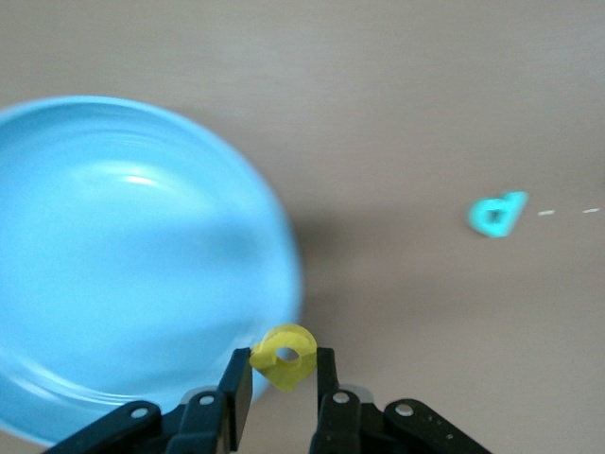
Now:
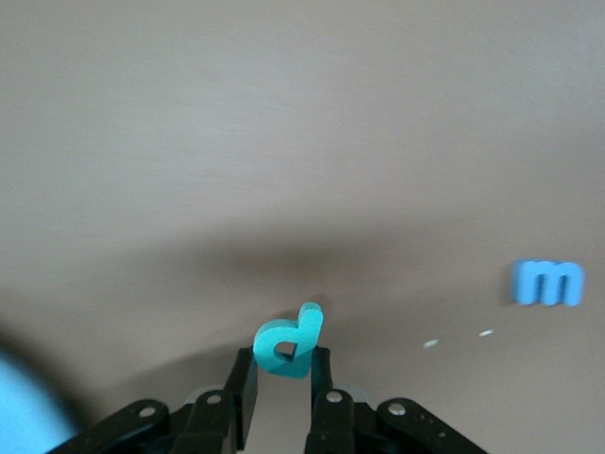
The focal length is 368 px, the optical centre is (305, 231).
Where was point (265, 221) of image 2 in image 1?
[435, 89]
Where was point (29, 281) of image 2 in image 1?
[246, 112]
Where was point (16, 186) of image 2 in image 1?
[247, 30]
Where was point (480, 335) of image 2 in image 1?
[583, 211]
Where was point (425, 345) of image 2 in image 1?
[540, 213]
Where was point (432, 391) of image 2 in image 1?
[538, 252]
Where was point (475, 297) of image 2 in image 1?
[586, 178]
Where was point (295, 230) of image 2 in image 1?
[457, 100]
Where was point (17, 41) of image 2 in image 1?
out of view
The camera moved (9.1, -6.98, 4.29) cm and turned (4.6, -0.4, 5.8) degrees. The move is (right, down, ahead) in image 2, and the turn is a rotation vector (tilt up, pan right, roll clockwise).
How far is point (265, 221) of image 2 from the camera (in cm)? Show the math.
In image 1: (435, 89)
Lens distortion: small
With the camera's turn undone = (435, 89) rotated by (-4.6, 0.4, -5.8) degrees = (421, 110)
Shift in x = 421 − 265 = 156 px
Pixels from centre = 421 − 305 = 116 px
Depth = (focal length × move right − pixels from centre × move ahead) / shift = (368 × 9.1 − 116 × 4.29) / 156 = (3348.8 − 497.64) / 156 = 2851.16 / 156 = 18.3 cm
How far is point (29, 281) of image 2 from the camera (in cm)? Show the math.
In image 1: (246, 112)
Lens distortion: small
With the camera's turn undone = (246, 112) rotated by (-4.6, 0.4, -5.8) degrees = (240, 150)
Shift in x = 240 − 29 = 211 px
Pixels from centre = 240 − 305 = -65 px
Depth = (focal length × move right − pixels from centre × move ahead) / shift = (368 × 9.1 − (-65) × 4.29) / 211 = (3348.8 − (-278.85)) / 211 = 3627.65 / 211 = 17.2 cm
